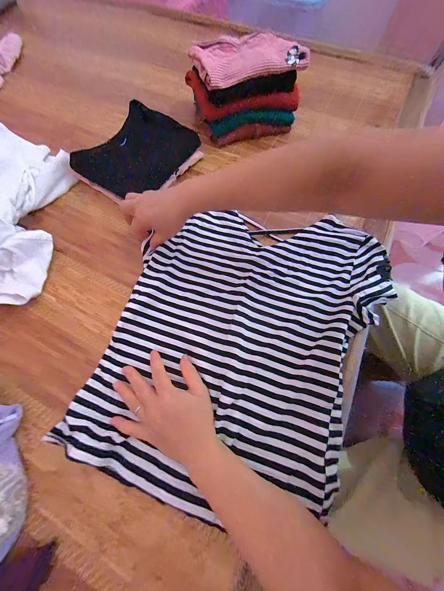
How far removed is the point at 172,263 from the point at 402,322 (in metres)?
0.481

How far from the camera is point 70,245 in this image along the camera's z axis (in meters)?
0.393

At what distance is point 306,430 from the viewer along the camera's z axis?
0.275 meters

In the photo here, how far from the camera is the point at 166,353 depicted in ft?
1.053

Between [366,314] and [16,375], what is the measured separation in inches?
21.42

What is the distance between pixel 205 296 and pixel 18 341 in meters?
0.314

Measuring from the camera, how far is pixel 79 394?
28.9 cm

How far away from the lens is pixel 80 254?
0.386m

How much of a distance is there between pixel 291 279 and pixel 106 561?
0.438 metres

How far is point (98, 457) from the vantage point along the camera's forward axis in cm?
25.7

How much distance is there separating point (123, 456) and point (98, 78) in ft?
2.901

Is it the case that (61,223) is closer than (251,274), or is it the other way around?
(251,274)

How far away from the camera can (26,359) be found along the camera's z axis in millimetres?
327

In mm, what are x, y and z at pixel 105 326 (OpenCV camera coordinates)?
(-191, 50, 340)

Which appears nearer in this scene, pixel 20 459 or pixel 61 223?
pixel 20 459

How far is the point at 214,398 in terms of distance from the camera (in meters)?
0.294

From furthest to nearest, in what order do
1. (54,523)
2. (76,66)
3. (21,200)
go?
(76,66)
(21,200)
(54,523)

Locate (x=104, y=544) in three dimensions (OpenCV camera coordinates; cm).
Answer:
(-13.9, 29.5, 24.5)

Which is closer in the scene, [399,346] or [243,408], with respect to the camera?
[243,408]

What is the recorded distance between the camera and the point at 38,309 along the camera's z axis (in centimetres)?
35.4

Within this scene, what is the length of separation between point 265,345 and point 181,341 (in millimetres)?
131

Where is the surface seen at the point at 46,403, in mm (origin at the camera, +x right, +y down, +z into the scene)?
(-254, 156, 299)

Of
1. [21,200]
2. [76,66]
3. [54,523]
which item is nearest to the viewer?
[54,523]
